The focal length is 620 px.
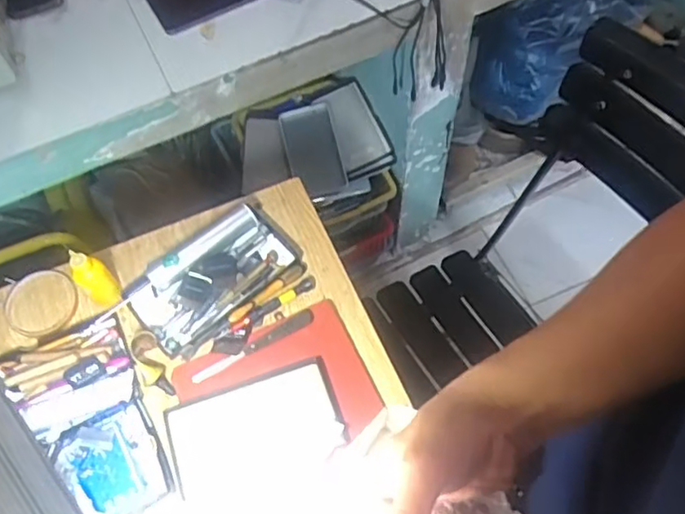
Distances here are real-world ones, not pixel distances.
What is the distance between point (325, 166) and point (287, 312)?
0.490 meters

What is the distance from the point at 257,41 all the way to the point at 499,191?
2.770ft

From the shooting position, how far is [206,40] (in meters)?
0.767

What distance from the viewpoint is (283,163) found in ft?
3.683

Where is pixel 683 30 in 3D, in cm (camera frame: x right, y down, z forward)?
(71.9, -47.7, 130.8)

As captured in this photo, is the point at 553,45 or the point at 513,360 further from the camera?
the point at 553,45

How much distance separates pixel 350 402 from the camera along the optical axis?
663 millimetres

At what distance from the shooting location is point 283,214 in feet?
2.515

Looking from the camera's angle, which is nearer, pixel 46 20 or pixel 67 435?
pixel 67 435

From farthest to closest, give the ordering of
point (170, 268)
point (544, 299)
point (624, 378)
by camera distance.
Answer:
1. point (544, 299)
2. point (170, 268)
3. point (624, 378)

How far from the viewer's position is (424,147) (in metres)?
1.094

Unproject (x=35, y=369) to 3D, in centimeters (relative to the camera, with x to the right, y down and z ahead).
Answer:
(-32.4, 11.8, 65.5)

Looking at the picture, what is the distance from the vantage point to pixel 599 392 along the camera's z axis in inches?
15.10

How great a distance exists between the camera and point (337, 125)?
1.149m

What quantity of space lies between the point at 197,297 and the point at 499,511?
17.38 inches

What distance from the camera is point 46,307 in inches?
28.17

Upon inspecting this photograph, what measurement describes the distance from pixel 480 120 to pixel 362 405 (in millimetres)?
912

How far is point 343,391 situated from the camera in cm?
66.9

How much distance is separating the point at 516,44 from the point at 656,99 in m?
0.576

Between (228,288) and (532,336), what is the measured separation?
1.365 ft

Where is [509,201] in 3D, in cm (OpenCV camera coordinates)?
(39.8, -13.1, 147.8)

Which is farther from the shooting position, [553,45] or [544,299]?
[544,299]

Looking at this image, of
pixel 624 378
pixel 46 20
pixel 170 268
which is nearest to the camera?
pixel 624 378
